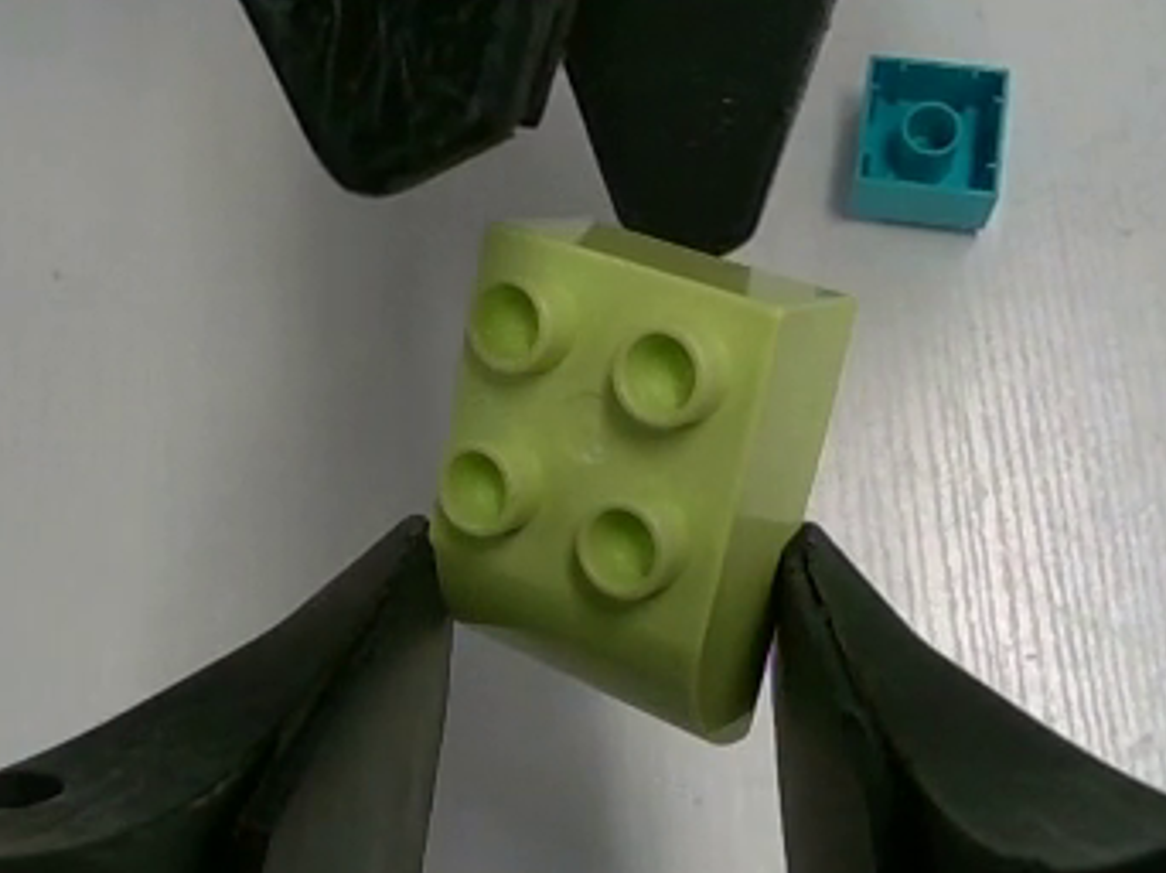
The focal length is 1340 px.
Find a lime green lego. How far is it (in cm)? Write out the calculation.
Position in the image: (635, 462)
Endpoints: (451, 427), (800, 521)
Span in the image = √((800 - 451)² + (521 - 427)²) = 361 px
Actual span ≈ 3.5 cm
Depth = focal length × actual span / span in the image = 1340 × 3.5 / 361 = 13.0 cm
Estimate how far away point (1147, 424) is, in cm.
29.9
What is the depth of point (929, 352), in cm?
30.6
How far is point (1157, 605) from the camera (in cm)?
28.8
